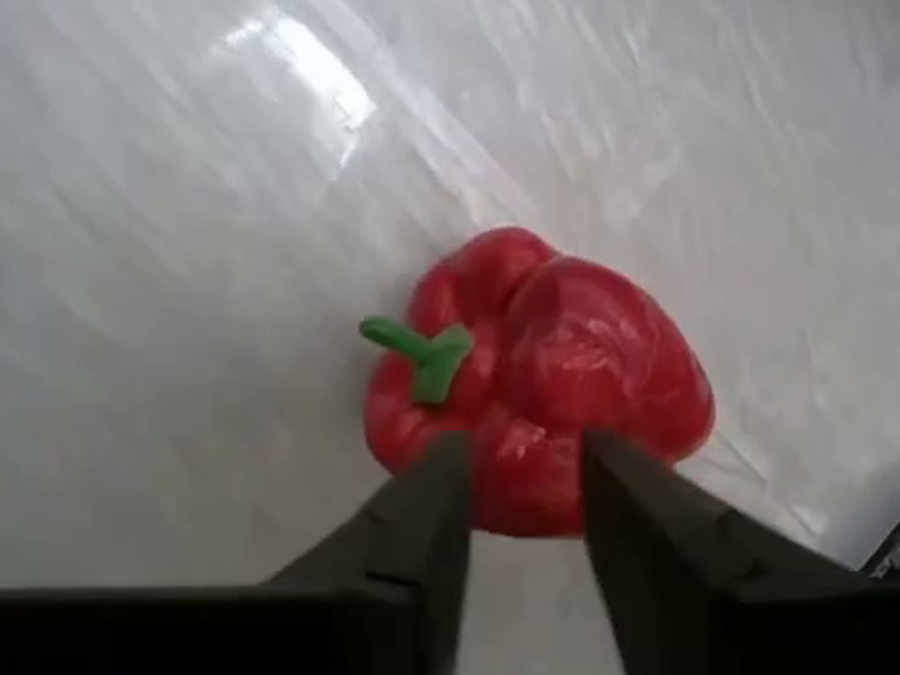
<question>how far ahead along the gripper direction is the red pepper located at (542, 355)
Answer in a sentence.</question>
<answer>Measured along the approach axis, the fingertips are short of the red pepper located at (542, 355) by 22 millimetres.</answer>
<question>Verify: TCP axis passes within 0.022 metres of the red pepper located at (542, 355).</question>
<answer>Yes</answer>
